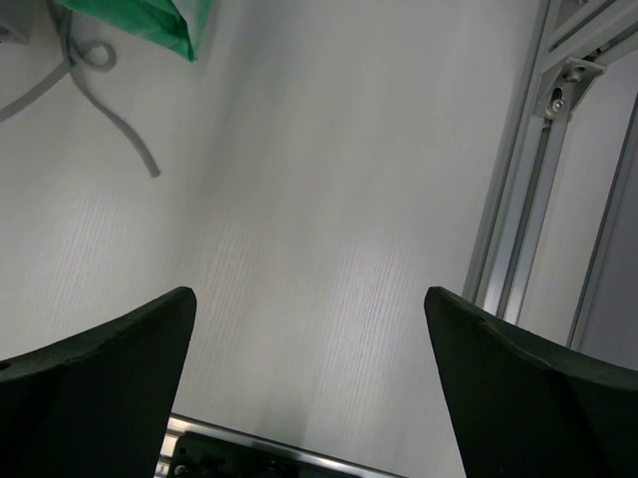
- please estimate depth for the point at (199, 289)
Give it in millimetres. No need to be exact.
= 397
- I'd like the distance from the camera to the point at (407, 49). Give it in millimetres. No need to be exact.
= 402
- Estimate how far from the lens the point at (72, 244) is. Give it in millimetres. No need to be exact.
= 394
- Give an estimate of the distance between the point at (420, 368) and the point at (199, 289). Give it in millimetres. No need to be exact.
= 240
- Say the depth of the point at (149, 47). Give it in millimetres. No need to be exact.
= 396
